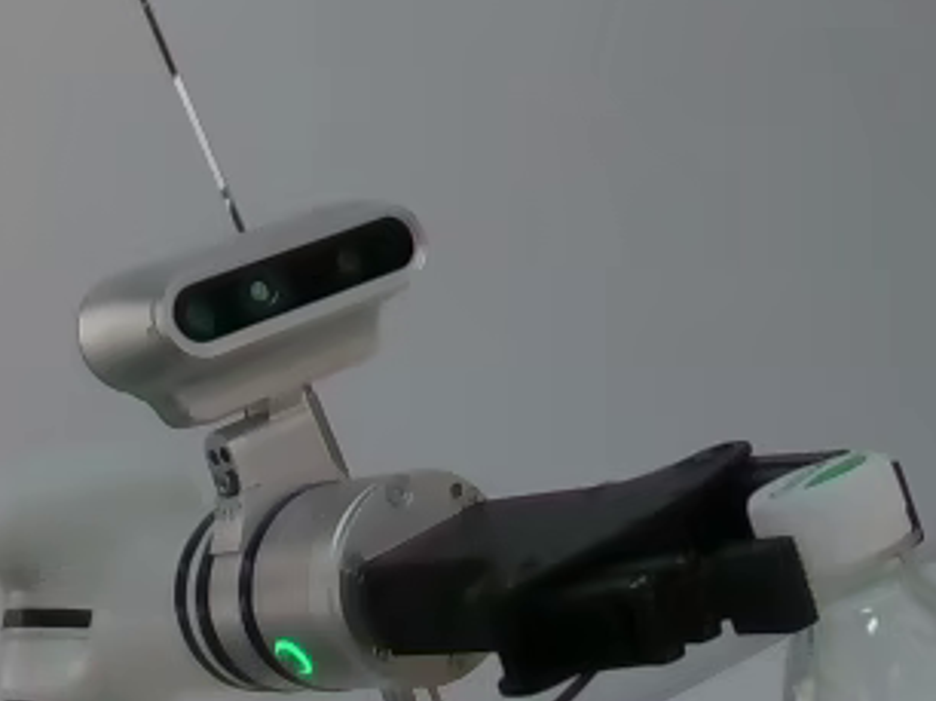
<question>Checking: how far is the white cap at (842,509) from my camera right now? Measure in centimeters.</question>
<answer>39.2</answer>
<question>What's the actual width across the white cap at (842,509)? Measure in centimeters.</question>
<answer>3.0</answer>
